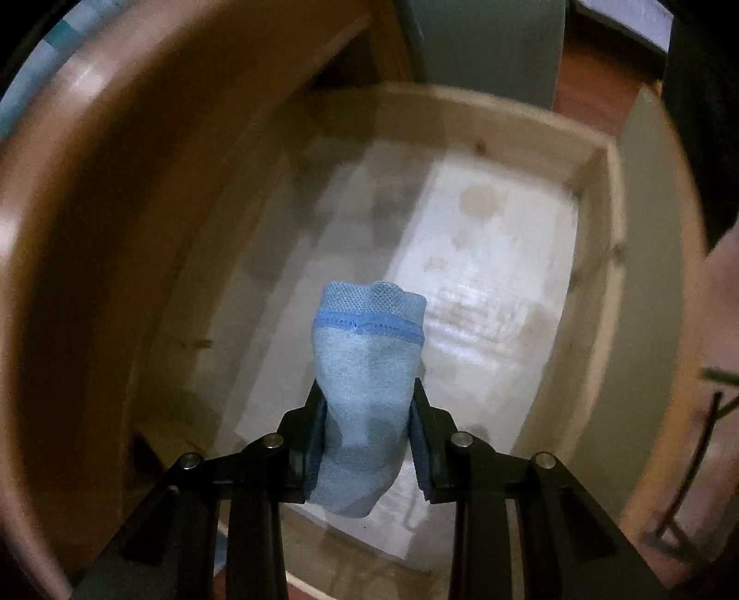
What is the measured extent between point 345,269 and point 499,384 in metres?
0.137

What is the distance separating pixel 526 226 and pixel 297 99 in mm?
235

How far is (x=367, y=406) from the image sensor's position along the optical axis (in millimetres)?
95

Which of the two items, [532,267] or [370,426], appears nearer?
[370,426]

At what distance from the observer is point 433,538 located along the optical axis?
0.493ft

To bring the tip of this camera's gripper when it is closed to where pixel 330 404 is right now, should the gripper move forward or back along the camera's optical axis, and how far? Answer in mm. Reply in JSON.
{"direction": "back", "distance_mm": 31}

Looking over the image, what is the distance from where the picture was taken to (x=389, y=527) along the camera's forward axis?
16.1 centimetres

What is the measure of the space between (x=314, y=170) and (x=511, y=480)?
0.900 ft

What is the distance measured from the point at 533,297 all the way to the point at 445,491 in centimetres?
15.2

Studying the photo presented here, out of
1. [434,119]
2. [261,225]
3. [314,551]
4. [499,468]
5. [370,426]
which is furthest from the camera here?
[261,225]

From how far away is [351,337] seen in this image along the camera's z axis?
0.096 m

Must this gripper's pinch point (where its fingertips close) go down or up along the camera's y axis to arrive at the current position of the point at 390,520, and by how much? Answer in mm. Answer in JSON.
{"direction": "down", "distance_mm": 112}

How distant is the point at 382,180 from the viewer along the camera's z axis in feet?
0.725

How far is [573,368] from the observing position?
0.141 meters

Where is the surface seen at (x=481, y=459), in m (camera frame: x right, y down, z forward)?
(0.031, 0.040, 0.066)

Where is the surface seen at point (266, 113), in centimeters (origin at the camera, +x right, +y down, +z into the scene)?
(-4.9, -9.6, 10.5)

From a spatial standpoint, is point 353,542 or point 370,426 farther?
point 353,542

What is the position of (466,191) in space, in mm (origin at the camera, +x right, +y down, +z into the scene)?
(77, -95, 197)

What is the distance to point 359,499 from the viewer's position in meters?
0.096

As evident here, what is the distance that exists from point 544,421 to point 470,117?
0.230m

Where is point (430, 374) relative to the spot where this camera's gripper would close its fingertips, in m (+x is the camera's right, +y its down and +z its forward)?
(0.041, 0.005, 0.049)

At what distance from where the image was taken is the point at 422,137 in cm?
21.6

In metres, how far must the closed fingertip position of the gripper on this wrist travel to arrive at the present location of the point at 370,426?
0.036

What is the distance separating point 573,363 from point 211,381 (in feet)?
0.944

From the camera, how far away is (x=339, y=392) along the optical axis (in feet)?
0.320

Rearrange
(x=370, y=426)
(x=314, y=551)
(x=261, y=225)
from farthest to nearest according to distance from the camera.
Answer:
(x=261, y=225) > (x=314, y=551) > (x=370, y=426)

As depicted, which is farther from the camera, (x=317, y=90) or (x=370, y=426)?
(x=317, y=90)
